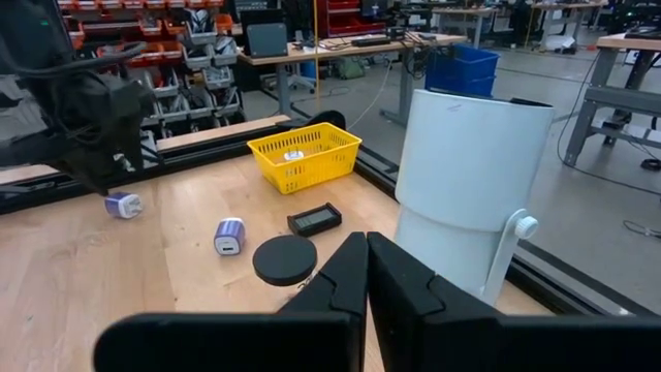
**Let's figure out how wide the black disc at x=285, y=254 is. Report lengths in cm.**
4.6 cm, roughly.

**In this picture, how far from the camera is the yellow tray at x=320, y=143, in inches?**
Maybe 24.1 in.

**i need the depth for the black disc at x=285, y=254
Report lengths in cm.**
The camera is 24.5 cm from the black disc at x=285, y=254.

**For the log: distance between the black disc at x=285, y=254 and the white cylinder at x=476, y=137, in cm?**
They're about 15.7 cm apart.

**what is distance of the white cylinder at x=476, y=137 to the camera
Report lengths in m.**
The camera is 0.228 m from the white cylinder at x=476, y=137.

